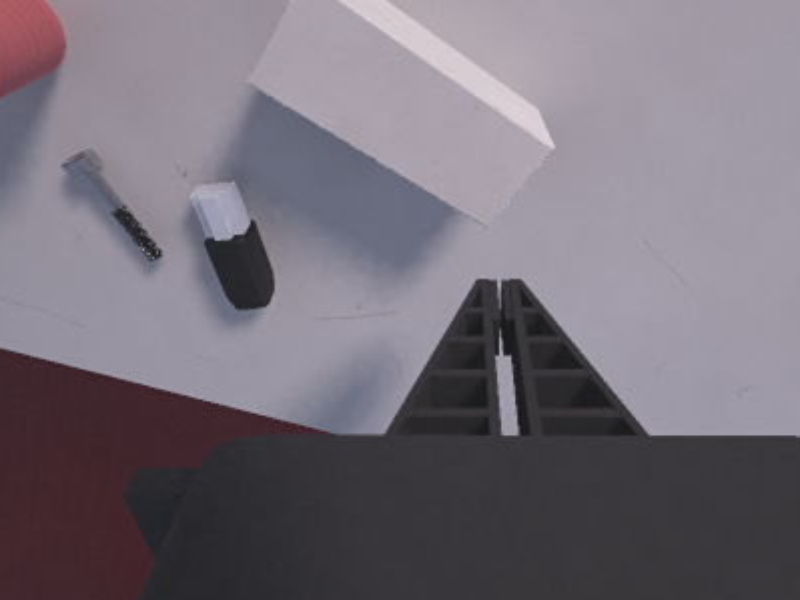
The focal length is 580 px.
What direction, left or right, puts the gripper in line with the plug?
Left, I think.
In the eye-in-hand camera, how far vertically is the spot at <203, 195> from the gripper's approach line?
That's 1.6 centimetres up, gripper frame.
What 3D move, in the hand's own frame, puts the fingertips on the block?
Go 2.4 centimetres to the left, 5.1 centimetres up and 1.1 centimetres forward.
